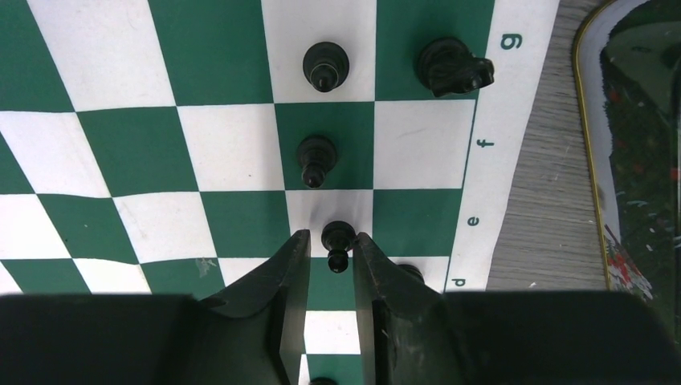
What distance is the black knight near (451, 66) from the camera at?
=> From the viewpoint of this photo, the black knight near (451, 66) is 10.3cm away.
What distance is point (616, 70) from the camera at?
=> From the viewpoint of this photo, point (616, 70) is 10.0cm away.
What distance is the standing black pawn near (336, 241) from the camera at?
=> From the viewpoint of this photo, the standing black pawn near (336, 241) is 15.0cm away.
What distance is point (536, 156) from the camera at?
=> From the viewpoint of this photo, point (536, 156) is 13.7cm away.
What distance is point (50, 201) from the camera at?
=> From the viewpoint of this photo, point (50, 201) is 15.3cm away.
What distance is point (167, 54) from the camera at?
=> From the viewpoint of this photo, point (167, 54) is 12.0cm away.
